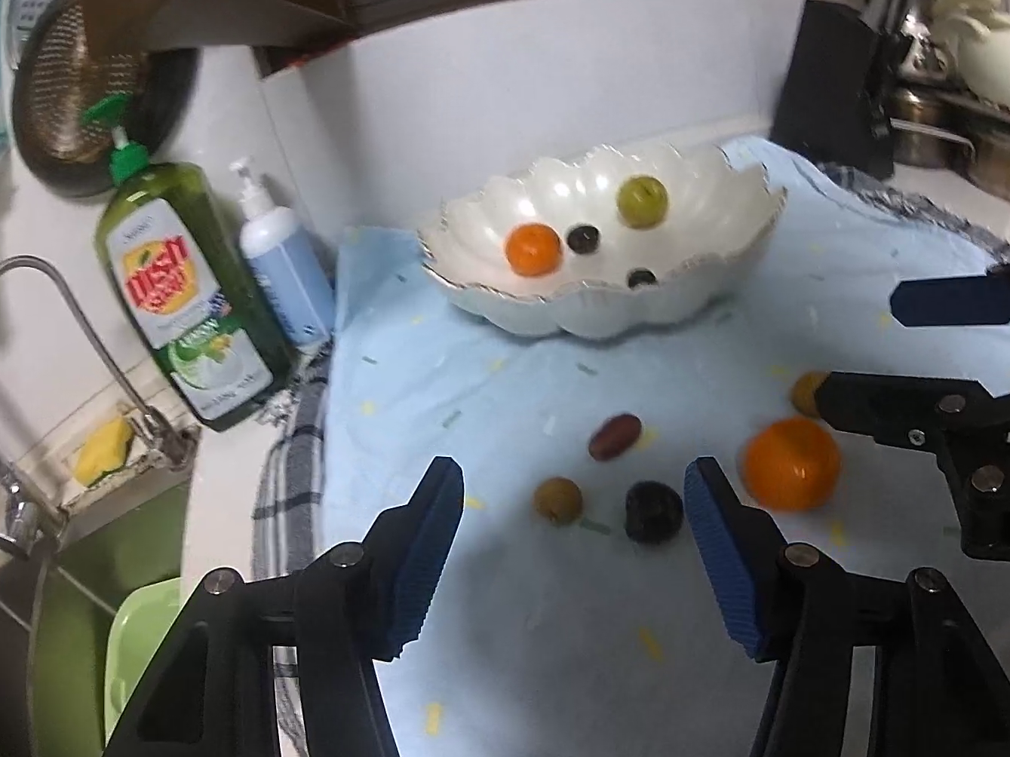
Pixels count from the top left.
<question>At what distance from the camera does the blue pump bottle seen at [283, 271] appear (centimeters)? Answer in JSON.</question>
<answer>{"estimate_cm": 32.2}</answer>
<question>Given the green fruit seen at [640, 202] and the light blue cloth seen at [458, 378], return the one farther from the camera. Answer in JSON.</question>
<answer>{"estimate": "green fruit"}</answer>
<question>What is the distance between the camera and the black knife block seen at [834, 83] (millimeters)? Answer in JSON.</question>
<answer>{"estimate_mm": 414}</answer>
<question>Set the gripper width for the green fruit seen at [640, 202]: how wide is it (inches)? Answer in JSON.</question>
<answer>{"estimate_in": 1.9}</answer>
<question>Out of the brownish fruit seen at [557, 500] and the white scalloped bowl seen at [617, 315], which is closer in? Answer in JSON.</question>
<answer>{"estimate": "brownish fruit"}</answer>
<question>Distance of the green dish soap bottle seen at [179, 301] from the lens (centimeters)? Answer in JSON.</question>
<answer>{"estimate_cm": 24.9}</answer>
